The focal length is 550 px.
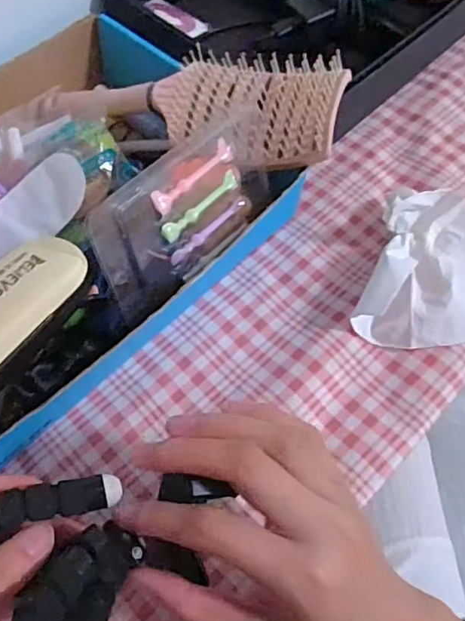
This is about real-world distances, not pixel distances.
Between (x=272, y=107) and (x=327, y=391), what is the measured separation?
19.1 centimetres

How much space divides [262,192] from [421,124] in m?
0.177

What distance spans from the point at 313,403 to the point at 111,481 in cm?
15.8

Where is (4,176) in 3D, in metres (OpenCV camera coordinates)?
(-0.159, -0.091, 0.373)

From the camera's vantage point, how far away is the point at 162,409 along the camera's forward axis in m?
0.347

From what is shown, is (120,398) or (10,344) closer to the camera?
(10,344)

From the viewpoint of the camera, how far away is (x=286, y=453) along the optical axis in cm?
23.0

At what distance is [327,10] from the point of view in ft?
1.482

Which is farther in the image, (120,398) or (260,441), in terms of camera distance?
(120,398)

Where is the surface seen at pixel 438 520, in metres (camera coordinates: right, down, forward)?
(0.202, 0.213, 0.575)

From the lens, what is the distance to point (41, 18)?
0.428 metres

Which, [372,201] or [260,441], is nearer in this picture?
[260,441]

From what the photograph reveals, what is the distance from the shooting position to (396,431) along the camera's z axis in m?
0.352

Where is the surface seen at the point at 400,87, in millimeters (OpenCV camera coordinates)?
(138, -187, 514)

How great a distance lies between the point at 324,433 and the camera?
0.354 metres

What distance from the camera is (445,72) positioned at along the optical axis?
0.525 m

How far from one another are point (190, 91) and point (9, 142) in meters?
0.129

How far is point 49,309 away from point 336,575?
0.191m

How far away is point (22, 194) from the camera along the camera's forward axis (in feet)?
1.109

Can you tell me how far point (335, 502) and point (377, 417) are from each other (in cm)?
13.0

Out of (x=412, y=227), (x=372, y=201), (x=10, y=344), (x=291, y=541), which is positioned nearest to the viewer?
(x=291, y=541)

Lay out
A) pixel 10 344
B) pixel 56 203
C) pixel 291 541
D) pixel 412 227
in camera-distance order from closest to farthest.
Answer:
pixel 291 541 → pixel 10 344 → pixel 56 203 → pixel 412 227

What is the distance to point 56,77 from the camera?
45.5 centimetres
